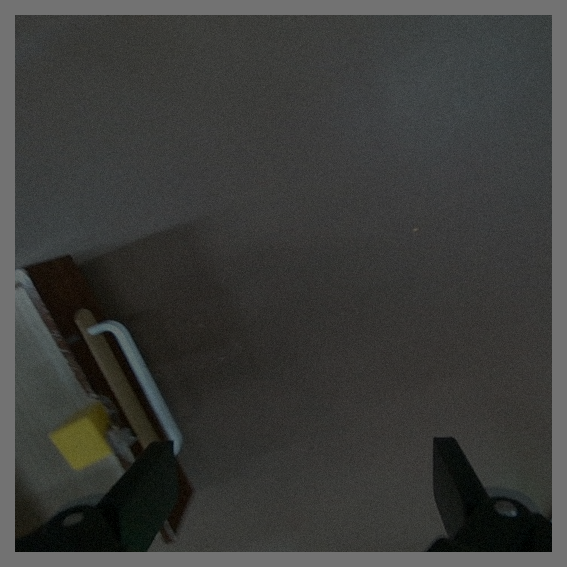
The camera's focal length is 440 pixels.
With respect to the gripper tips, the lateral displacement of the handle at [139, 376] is 19.4 cm left.
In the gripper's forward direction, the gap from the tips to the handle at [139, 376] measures 29.6 cm.
